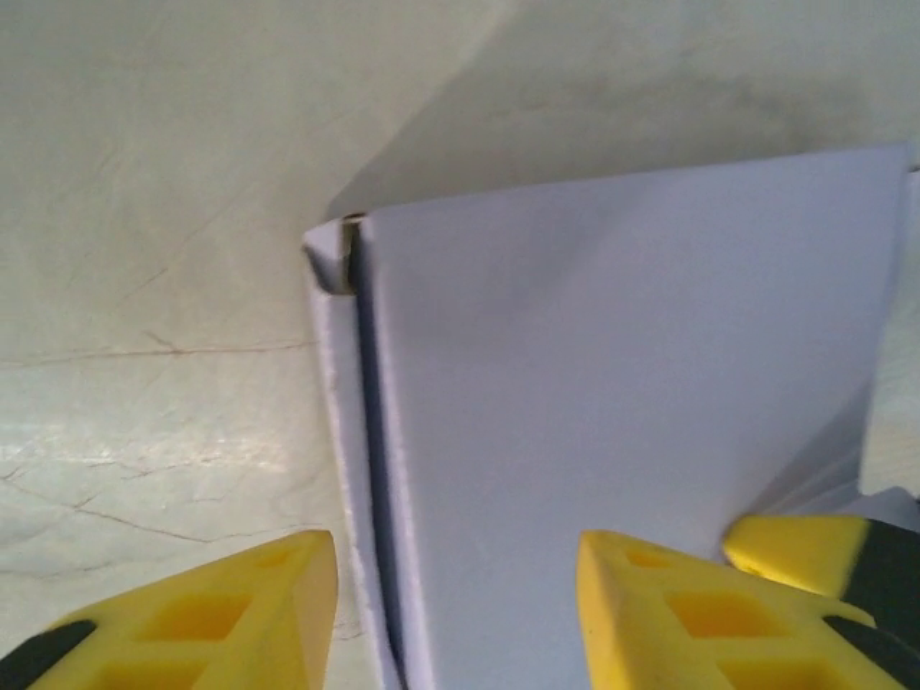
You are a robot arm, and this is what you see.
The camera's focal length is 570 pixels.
Operator: 50 mm forward along the gripper axis — would that still leave it short of the paper box located at (x=634, y=352)? Write 1 for yes and 0 for no.
Robot: 1
Operator: Where does the paper box located at (x=634, y=352) sit, left or right, with respect to the gripper? Use a full sentence.
Robot: Measured against the claw, the paper box located at (x=634, y=352) lies right.
